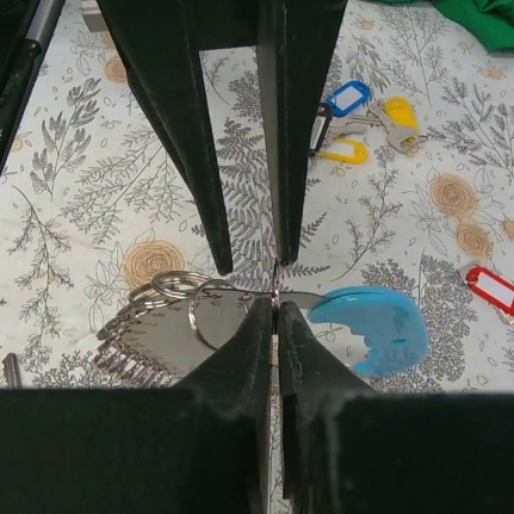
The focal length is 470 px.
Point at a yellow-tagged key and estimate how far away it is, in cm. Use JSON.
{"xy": [344, 150], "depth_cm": 37.0}
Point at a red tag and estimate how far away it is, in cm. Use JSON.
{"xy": [493, 288], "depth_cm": 33.8}
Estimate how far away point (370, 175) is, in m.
0.366
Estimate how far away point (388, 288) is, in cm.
33.0
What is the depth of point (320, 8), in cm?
10.6
